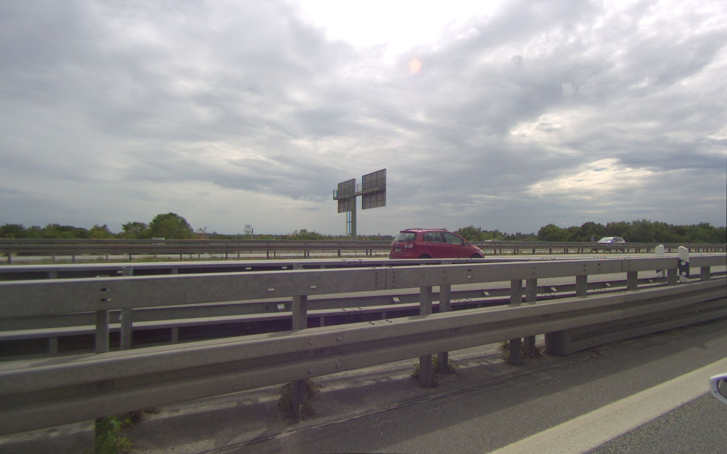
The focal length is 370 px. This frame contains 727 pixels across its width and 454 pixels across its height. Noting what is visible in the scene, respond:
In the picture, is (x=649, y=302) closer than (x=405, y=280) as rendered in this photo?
No

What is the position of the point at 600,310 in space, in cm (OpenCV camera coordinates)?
(287, 96, 457)

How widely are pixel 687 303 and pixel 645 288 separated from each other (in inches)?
67.5

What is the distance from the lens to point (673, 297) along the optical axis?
564 centimetres

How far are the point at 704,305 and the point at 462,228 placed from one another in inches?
2522

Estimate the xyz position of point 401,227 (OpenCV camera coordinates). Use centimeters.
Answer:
(128, -8, 1377)

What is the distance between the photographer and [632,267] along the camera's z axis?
17.6 ft

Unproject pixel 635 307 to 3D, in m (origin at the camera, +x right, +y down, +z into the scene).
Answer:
(3.63, 1.00, 5.02)

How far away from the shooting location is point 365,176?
47789 millimetres

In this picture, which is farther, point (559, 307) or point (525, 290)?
point (525, 290)

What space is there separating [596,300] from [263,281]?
4011 millimetres

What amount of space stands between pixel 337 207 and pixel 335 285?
5248 centimetres

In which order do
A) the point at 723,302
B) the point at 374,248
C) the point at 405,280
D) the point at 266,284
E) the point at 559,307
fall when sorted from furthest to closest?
the point at 374,248
the point at 723,302
the point at 559,307
the point at 405,280
the point at 266,284

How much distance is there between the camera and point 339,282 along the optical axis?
9.98ft

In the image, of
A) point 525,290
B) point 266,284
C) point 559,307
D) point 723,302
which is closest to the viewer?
point 266,284

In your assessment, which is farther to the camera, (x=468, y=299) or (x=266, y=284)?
(x=468, y=299)

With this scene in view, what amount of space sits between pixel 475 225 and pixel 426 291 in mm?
70104

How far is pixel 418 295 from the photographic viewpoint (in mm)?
3676

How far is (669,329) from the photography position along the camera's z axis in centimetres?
588

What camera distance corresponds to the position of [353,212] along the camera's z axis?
163ft

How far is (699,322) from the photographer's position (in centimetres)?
633

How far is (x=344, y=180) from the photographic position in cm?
5336

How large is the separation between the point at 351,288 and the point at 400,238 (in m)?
10.6
